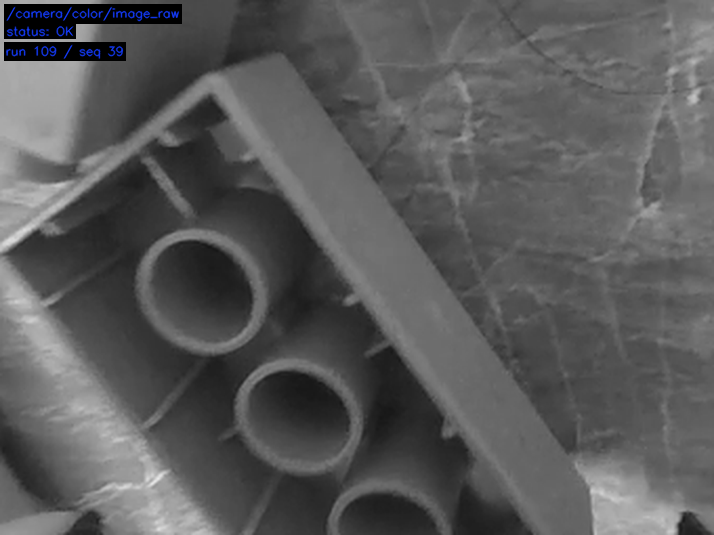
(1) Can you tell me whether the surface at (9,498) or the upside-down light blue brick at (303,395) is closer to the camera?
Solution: the upside-down light blue brick at (303,395)
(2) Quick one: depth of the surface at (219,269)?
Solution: around 8.9 cm
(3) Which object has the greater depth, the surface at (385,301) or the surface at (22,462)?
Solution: the surface at (22,462)
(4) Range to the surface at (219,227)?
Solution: around 8.0 cm
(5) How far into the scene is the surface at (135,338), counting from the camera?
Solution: around 9.1 cm
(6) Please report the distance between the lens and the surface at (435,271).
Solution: around 9.2 cm
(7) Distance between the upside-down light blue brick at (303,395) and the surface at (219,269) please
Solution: around 1.6 cm
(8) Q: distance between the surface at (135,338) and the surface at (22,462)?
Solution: around 4.6 cm
